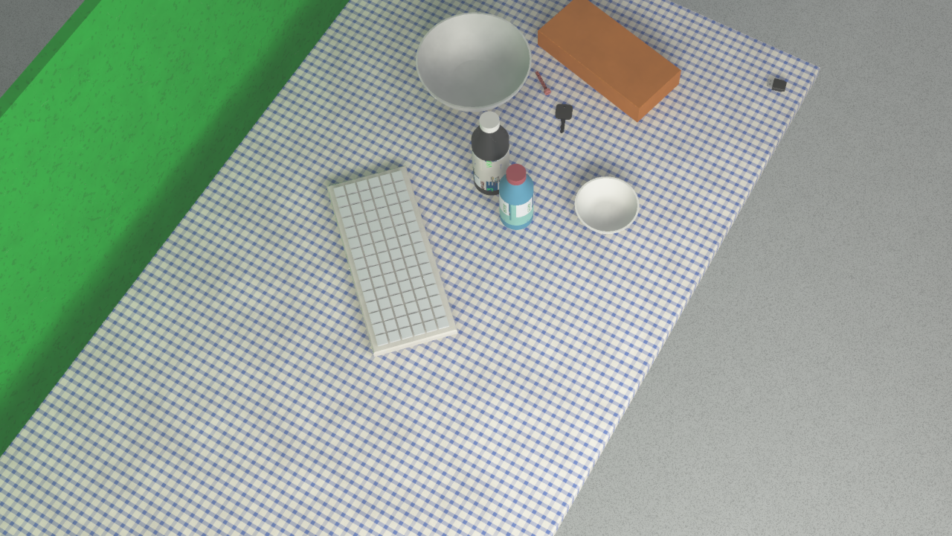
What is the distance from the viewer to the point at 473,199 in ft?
7.255

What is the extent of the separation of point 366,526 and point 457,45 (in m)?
0.821

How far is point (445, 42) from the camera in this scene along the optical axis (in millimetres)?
2314

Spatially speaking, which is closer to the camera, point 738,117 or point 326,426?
point 326,426

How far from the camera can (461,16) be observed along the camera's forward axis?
2299 mm

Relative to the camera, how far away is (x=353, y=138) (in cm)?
226.8

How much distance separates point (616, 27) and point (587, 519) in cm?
93.3

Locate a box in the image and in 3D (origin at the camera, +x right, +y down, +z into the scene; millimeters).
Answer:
[608, 58], at (216, -341, 2272)

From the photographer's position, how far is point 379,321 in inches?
82.92

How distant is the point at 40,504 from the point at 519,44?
1.031 metres

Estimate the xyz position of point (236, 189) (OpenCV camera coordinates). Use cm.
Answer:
(-38.2, -12.5, 223.2)

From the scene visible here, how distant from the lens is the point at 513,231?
218.4 cm

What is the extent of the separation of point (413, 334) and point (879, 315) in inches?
45.17

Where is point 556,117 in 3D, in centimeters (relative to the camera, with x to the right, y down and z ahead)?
(13.1, -24.4, 227.2)

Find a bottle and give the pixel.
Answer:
(516, 198)

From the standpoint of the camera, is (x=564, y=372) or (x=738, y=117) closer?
(x=564, y=372)

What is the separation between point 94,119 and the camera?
2.021m

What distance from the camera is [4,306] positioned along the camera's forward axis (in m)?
2.036
